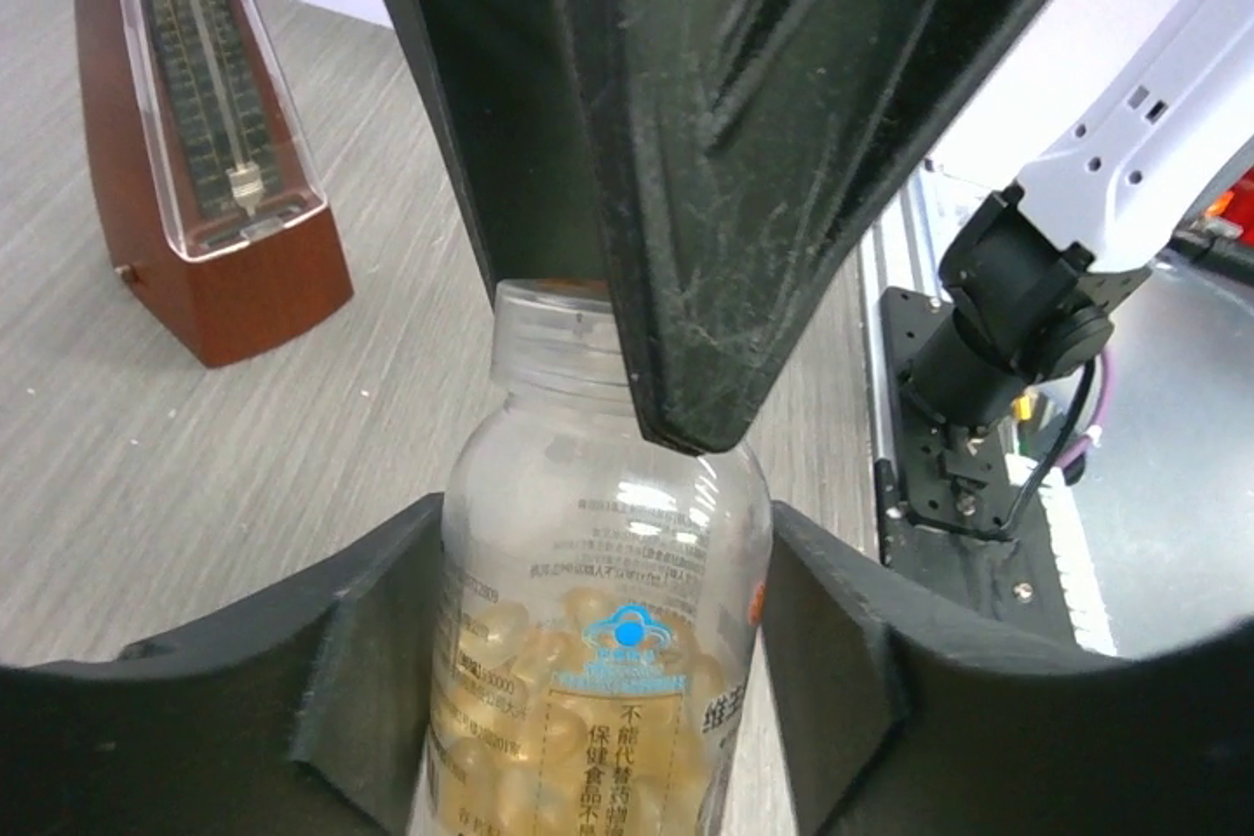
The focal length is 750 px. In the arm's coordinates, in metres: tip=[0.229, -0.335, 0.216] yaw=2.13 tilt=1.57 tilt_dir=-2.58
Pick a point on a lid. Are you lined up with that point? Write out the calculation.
Lid: pixel (558, 347)
Spot straight below the gripper: (600, 511)
Offset right in the picture: about -0.015 m
Offset up in the picture: about -0.012 m, after correcting for the viewing angle (in raw pixels, the point is above the landing spot)
Picture right, in the arm's axes = (cos(yaw), sin(yaw)) = (cos(2.13), sin(2.13)) = (-0.531, 0.848)
Picture up, in the arm's axes = (-sin(yaw), cos(yaw)) = (-0.848, -0.531)
Move = offset right * picture right + offset up * picture up = -0.015 * (-0.531, 0.848) + (-0.012) * (-0.848, -0.531) = (0.018, -0.006) m
Goal = tip + move = (0.229, -0.335) + (0.018, -0.006) = (0.247, -0.341) m
Distance to move = sqrt(0.018^2 + (-0.006)^2) = 0.019 m
Lined up (within 0.02 m)? 0.019 < 0.02, so yes
